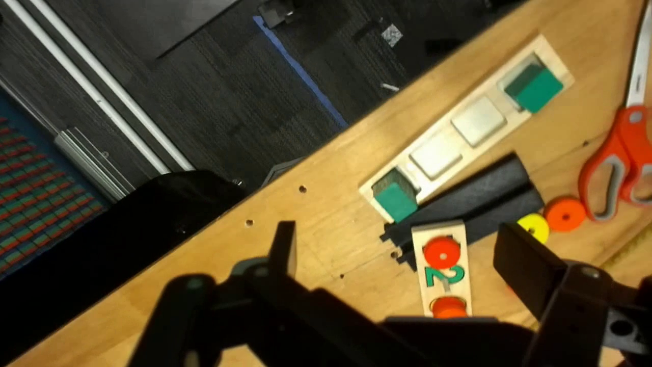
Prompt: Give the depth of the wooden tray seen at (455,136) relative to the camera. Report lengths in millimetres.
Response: 364 mm

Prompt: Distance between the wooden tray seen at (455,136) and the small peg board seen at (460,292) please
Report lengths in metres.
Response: 0.176 m

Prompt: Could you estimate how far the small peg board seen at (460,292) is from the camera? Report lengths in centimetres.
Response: 41.6 cm

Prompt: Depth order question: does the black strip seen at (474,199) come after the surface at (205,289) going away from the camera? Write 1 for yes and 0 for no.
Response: 1

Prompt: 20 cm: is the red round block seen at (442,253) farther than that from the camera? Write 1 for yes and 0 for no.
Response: 1

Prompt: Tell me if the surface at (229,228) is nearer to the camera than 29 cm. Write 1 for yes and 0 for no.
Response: 0

